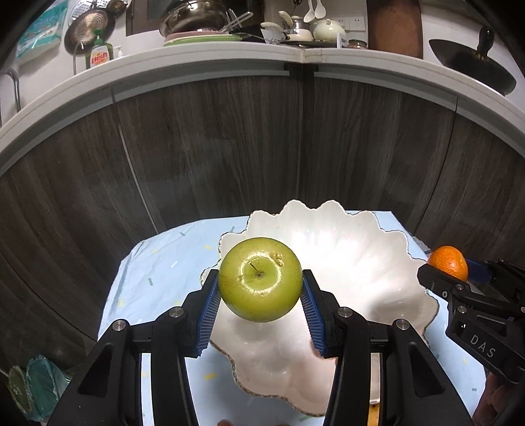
> If the photo were mistakenly rotated 180 degrees and then flipped top-to-bottom, which side of centre would the bowl near 361,262 be on, right or left?
A. left B. right
A
> Which side edge of the image is the blue cloth near 154,280 close to, right or left?
A. left B. right
A
